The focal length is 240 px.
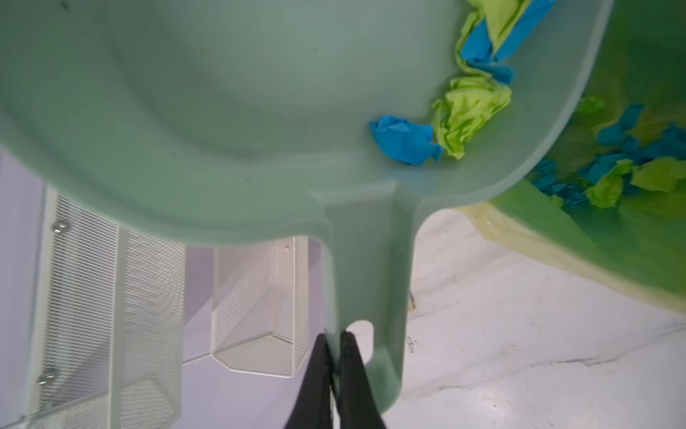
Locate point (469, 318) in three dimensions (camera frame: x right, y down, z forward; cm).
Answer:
(18.5, 13.9, 33.6)

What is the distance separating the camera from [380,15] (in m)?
0.091

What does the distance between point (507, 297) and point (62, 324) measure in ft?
1.651

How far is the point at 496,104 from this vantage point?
9.2 centimetres

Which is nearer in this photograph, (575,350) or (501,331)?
(575,350)

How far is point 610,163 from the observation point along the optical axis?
0.227m

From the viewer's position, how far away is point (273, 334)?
1.358ft

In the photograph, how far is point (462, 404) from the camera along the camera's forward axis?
1.099 feet

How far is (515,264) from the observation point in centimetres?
30.5

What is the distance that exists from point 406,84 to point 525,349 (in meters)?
0.348

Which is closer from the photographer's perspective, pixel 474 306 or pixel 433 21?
pixel 433 21

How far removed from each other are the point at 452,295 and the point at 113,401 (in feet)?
1.233

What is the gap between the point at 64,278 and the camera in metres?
0.249

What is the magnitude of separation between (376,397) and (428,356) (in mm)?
336

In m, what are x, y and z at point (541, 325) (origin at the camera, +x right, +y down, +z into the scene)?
(0.243, 0.125, 0.285)

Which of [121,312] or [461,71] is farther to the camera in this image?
[121,312]

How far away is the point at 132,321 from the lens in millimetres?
191
